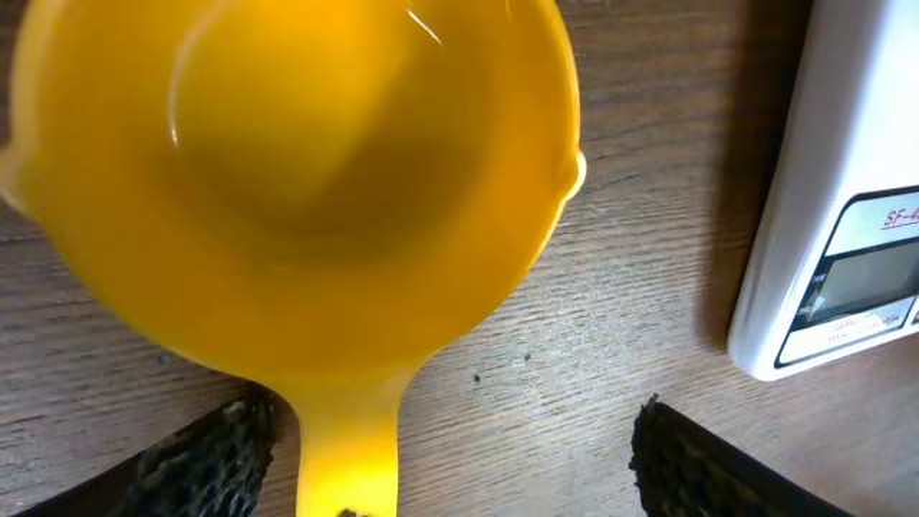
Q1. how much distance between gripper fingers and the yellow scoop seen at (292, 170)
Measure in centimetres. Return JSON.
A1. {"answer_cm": 5.8}

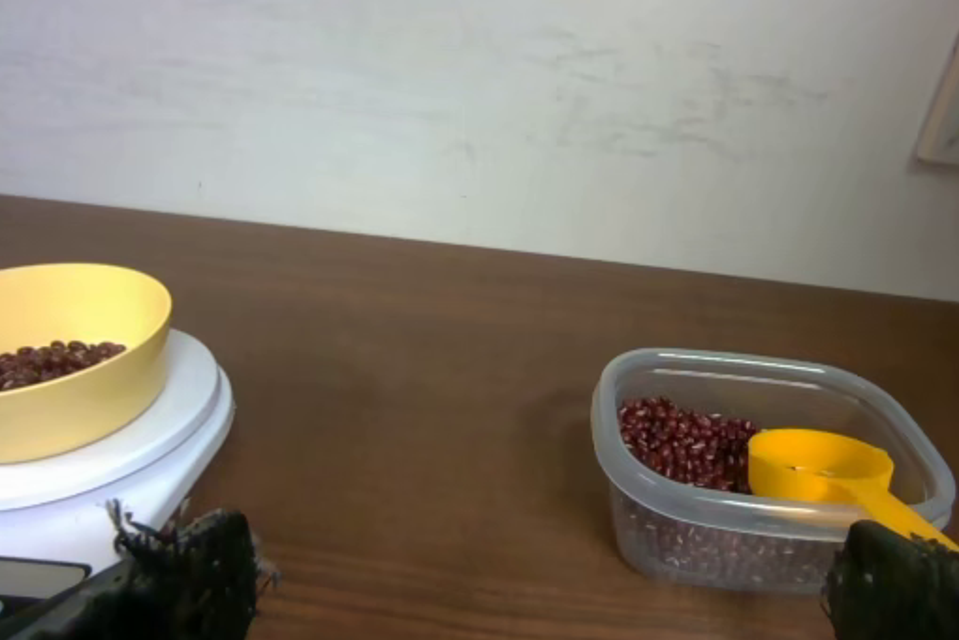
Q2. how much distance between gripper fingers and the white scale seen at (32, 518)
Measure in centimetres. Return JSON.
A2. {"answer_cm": 28.2}

